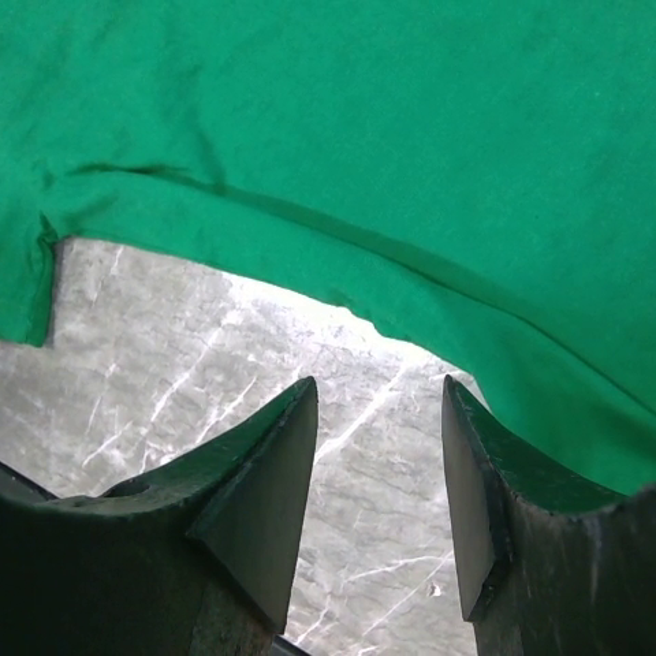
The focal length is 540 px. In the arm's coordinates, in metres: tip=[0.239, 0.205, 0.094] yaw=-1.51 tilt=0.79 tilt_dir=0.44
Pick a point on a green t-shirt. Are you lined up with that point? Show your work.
Green t-shirt: at (563, 197)
Where the gripper would land, going straight down: (454, 342)
Gap right in the picture ≈ 0.041 m
Gap up in the picture ≈ 0.058 m
Picture right, in the arm's axes = (cos(yaw), sin(yaw)) = (cos(-1.51), sin(-1.51)) = (0.061, -0.998)
Picture up, in the arm's axes = (-sin(yaw), cos(yaw)) = (0.998, 0.061)
Move = gap right * picture right + gap up * picture up = 0.041 * (0.061, -0.998) + 0.058 * (0.998, 0.061) = (0.060, -0.037) m
Target = tip + move = (0.239, 0.205) + (0.060, -0.037) = (0.299, 0.168) m
Length of the move = sqrt(0.060^2 + (-0.037)^2) = 0.070 m
Lined up (within 0.02 m)? 0.070 >= 0.02, so no
